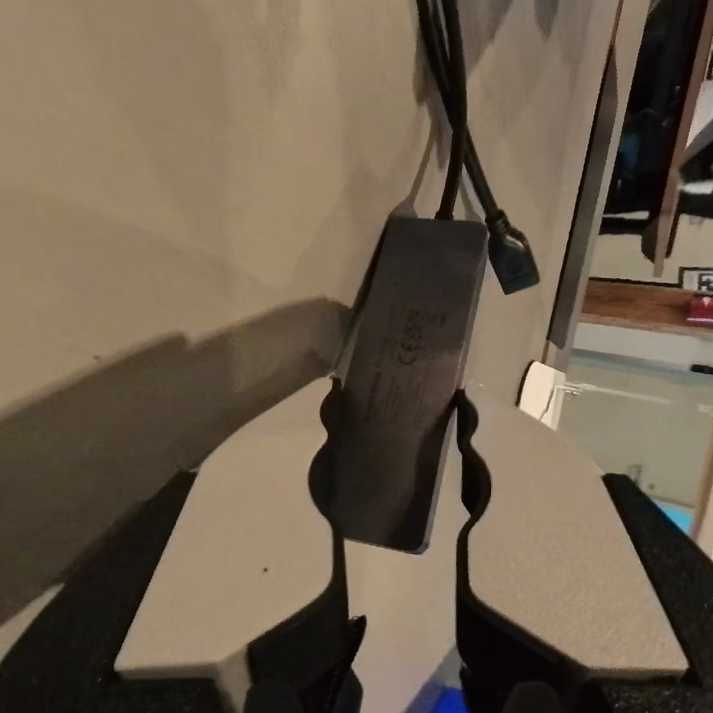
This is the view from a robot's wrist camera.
Input: Out of the surface at [551, 25] and the surface at [219, 123], which one is the farther away?
Output: The surface at [551, 25]
Input: What's the camera depth reading for the surface at [125, 263]?
Output: 3.8 inches
Input: From the camera's point of view, which is nearer: the surface at [695, 599] or the surface at [412, 611]?
Output: The surface at [695, 599]
Input: Estimate how far from the lens the surface at [628, 320] is.
Output: 89.9 inches
Input: Kindly provide the distance between the surface at [551, 25] and the surface at [125, 263].
Output: 11.3 inches
Input: From the surface at [412, 611], how far is the surface at [219, 123]?
Output: 9.3 inches
Input: If you measured straight from the surface at [628, 320] to the surface at [695, 599] with a ruler, what would you get?
Output: 100.5 inches
